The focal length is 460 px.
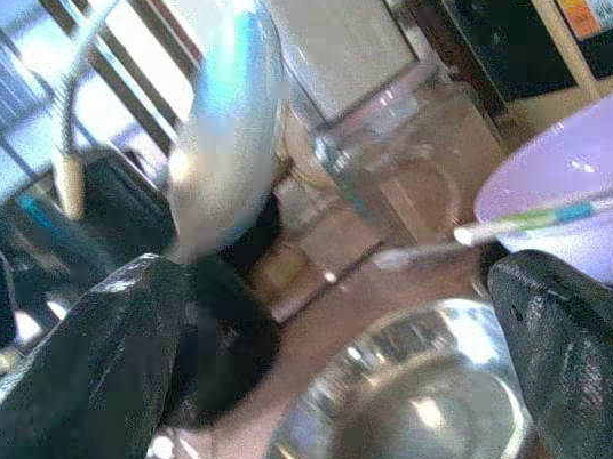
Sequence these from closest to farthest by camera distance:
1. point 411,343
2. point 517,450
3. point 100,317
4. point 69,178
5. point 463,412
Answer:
point 100,317 → point 517,450 → point 463,412 → point 411,343 → point 69,178

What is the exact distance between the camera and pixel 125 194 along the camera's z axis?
0.405 metres

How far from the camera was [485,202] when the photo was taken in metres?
0.289

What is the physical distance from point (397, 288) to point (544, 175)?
16.5 centimetres

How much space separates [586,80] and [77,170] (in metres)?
0.377

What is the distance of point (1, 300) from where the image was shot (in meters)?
0.175

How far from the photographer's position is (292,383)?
39.3 cm

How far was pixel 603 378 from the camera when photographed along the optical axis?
64 millimetres

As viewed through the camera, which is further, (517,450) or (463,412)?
(463,412)

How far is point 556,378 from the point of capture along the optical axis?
0.074 m

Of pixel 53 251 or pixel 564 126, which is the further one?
pixel 53 251

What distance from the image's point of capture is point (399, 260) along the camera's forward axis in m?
0.450

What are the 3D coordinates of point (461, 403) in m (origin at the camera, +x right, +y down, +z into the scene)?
(0.082, 0.092, 0.240)

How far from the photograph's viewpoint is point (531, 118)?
395 millimetres

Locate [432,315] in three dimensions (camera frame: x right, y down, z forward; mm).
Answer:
(74, 51, 269)

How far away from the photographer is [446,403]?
0.813 feet

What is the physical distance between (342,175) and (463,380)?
0.733 feet

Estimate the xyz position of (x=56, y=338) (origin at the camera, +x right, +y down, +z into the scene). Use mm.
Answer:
(-34, 15, 63)

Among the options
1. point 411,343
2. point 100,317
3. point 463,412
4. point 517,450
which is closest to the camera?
point 100,317

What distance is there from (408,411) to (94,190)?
30.0 cm

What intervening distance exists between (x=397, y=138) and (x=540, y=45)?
0.120 m

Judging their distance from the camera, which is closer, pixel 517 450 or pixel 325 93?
pixel 517 450

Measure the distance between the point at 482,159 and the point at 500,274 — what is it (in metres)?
0.306
